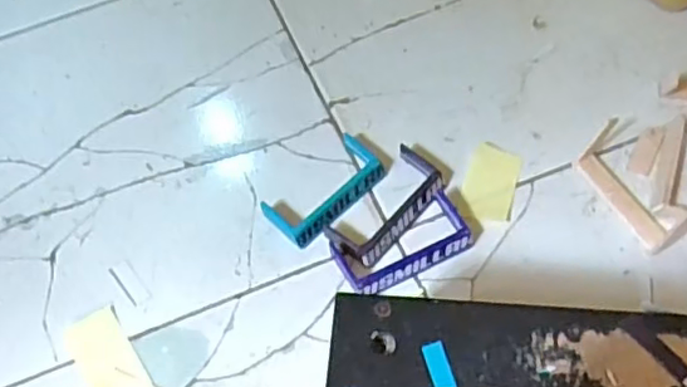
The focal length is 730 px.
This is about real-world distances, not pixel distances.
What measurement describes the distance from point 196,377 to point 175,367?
0.020 m

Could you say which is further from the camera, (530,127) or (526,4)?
(526,4)

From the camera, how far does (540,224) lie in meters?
0.617

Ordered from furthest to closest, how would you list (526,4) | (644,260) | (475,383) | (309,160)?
(526,4) → (309,160) → (644,260) → (475,383)

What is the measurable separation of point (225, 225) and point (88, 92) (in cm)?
21.8

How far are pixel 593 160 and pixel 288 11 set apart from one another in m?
0.341

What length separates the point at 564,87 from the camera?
690mm

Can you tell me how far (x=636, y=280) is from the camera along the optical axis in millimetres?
584

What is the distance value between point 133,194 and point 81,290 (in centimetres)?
10.1

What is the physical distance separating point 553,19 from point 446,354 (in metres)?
0.433

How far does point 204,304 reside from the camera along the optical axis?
0.602m

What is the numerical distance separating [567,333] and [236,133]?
37.4 centimetres

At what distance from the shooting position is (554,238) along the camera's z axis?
2.005ft

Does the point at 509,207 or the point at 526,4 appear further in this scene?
the point at 526,4

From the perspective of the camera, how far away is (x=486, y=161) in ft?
2.131

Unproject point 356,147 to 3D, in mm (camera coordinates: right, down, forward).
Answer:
(11, -42, 664)

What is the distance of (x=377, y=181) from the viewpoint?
0.642 m

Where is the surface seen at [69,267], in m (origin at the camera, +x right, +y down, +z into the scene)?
(-0.236, 0.063, 0.625)

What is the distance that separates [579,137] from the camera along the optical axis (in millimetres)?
653

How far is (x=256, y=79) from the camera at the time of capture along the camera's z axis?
720 mm

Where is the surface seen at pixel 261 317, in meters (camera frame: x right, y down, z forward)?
(-0.066, 0.100, 0.589)

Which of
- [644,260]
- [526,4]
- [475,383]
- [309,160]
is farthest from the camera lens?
[526,4]

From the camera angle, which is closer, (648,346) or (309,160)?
(648,346)
